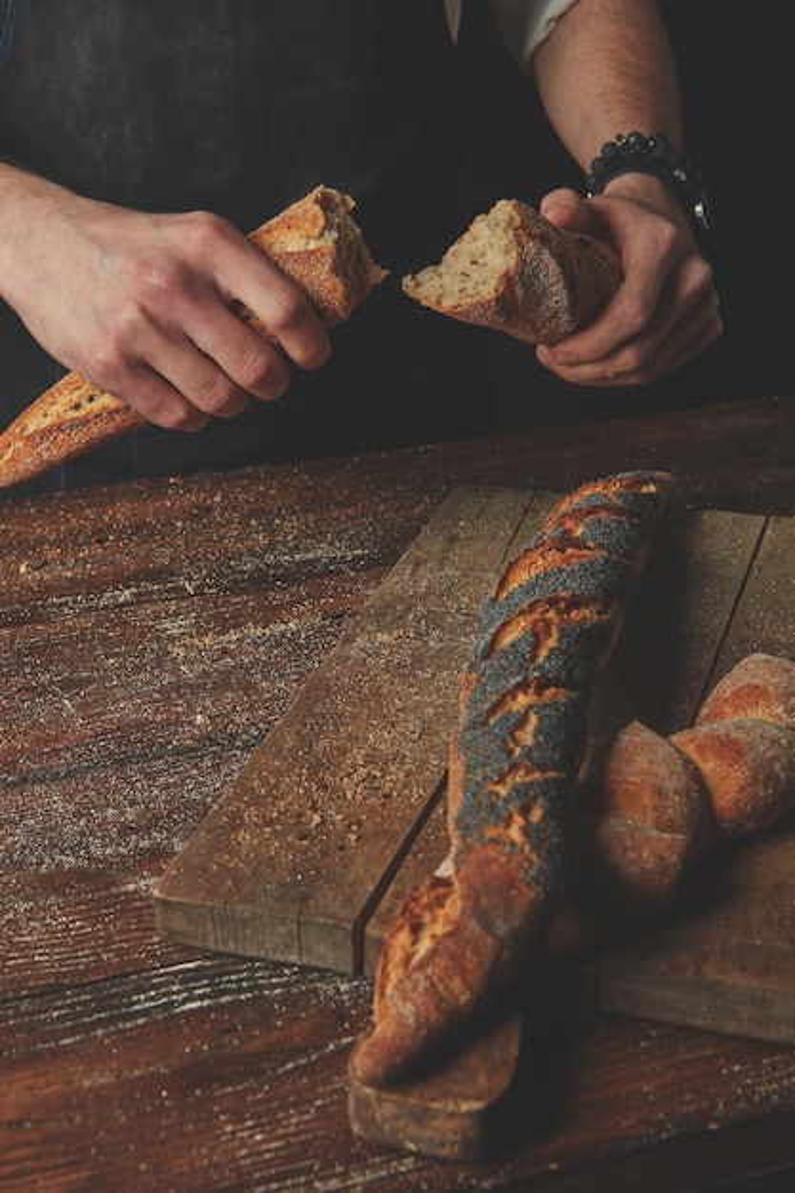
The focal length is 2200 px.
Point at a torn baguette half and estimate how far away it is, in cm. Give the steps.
Position in the image: (519, 277)
Endpoints: (407, 275), (620, 277)
Apparent size = √((620 - 407)² + (277 - 275)²) = 213 px
True size ≈ 12.9 cm
Distance = focal length · true size / apparent size = 2200 · 12.9 / 213 = 133.2 cm
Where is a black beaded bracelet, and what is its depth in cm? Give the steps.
Position in the image: (656, 166)
Endpoints: (603, 149), (708, 199)
Apparent size = √((708 - 603)² + (199 - 149)²) = 116 px
True size ≈ 8.2 cm
Distance = focal length · true size / apparent size = 2200 · 8.2 / 116 = 155.5 cm
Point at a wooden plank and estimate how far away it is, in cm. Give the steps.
Position in the image: (346, 759)
Endpoints: (235, 950), (506, 492)
Apparent size = √((506 - 235)² + (950 - 492)²) = 532 px
True size ≈ 27.1 cm
Distance = focal length · true size / apparent size = 2200 · 27.1 / 532 = 112.1 cm
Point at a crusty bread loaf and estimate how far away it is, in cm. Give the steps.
Position in the image: (511, 770)
Endpoints: (374, 1085), (626, 473)
Apparent size = √((626 - 374)² + (1085 - 473)²) = 662 px
True size ≈ 30.7 cm
Distance = focal length · true size / apparent size = 2200 · 30.7 / 662 = 102.0 cm
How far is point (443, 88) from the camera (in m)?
1.63
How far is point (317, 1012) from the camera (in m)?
1.01
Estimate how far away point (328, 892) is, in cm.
104.4
